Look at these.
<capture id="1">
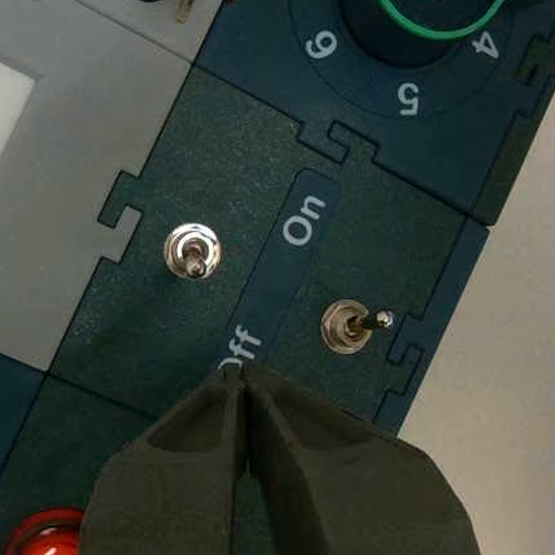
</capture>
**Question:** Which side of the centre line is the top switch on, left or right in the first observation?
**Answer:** Left

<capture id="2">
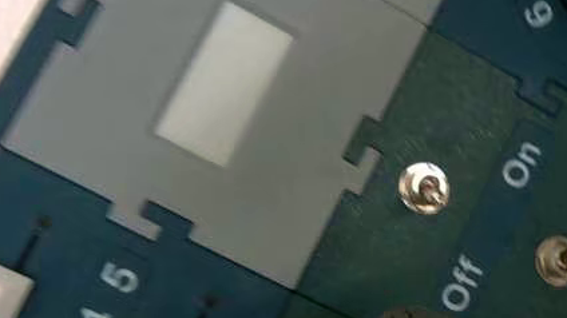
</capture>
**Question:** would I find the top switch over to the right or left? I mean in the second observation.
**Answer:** Right

